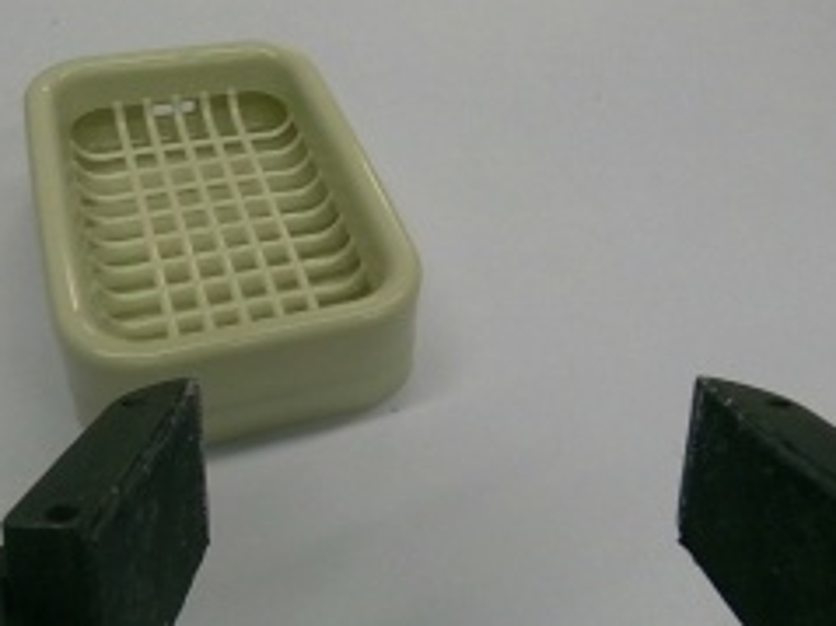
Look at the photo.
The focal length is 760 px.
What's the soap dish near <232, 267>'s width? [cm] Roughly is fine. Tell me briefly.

8cm

